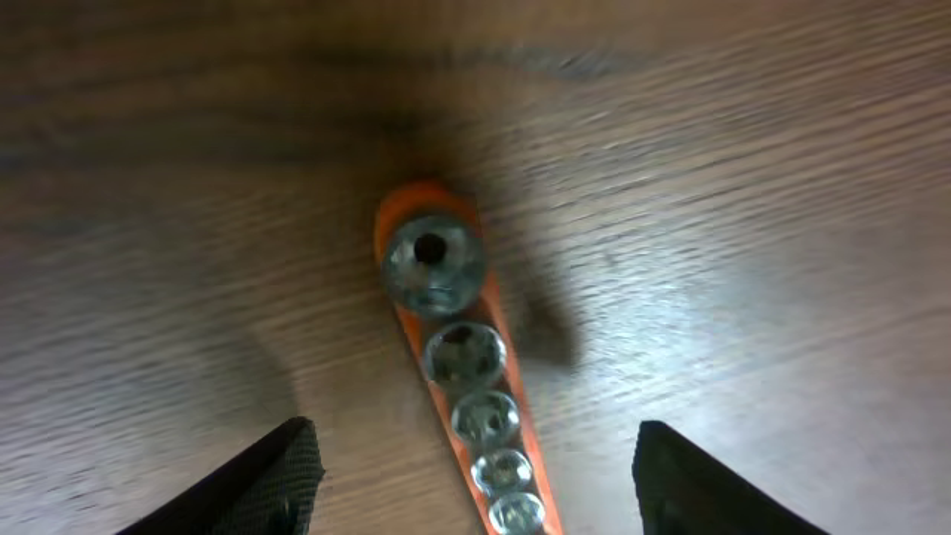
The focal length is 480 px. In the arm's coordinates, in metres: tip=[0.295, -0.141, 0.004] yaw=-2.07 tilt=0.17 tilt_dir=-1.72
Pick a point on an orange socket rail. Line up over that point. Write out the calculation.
Orange socket rail: at (421, 199)
Spot straight below the gripper: (470, 443)
Offset right in the image ≈ -0.007 m
Offset up in the image ≈ 0.047 m
Image right, in the arm's axes = (cos(yaw), sin(yaw)) = (cos(-2.07), sin(-2.07)) = (-0.479, -0.878)
Image up, in the arm's axes = (-sin(yaw), cos(yaw)) = (0.878, -0.479)
Move = offset right × image right + offset up × image up = -0.007 × (-0.479, -0.878) + 0.047 × (0.878, -0.479) = (0.045, -0.016) m
Goal = tip + move = (0.295, -0.141) + (0.045, -0.016) = (0.340, -0.157) m
Distance to move = √(0.045² + (-0.016)²) = 0.048 m
Lined up before moving (within 0.02 m)? 0.048 ≥ 0.02, so no
